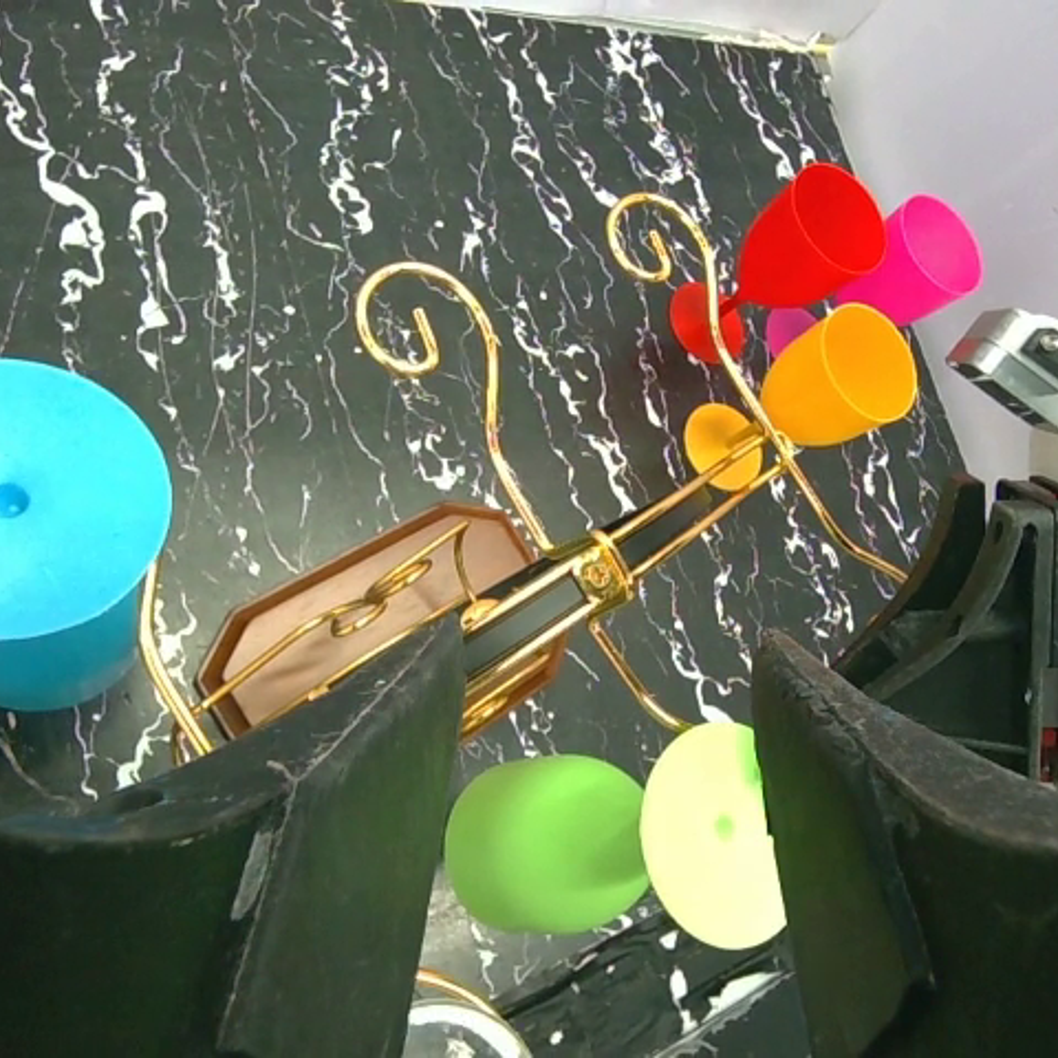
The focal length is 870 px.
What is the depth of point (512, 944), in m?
0.52
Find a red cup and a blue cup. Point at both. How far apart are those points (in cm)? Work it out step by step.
Red cup: at (821, 232), depth ≈ 62.5 cm
Blue cup: at (25, 530), depth ≈ 22.1 cm
Offset across the image ≈ 37.3 cm
Depth offset = 62.5 - 22.1 = 40.4 cm
Distance = sqrt(offset across the image^2 + depth offset^2) = sqrt(37.3^2 + 40.4^2) = 55.0 cm
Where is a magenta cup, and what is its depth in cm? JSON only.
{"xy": [918, 256], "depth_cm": 66.3}
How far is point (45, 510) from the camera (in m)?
0.22
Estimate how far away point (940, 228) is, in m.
0.66
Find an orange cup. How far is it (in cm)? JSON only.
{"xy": [843, 375], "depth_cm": 59.5}
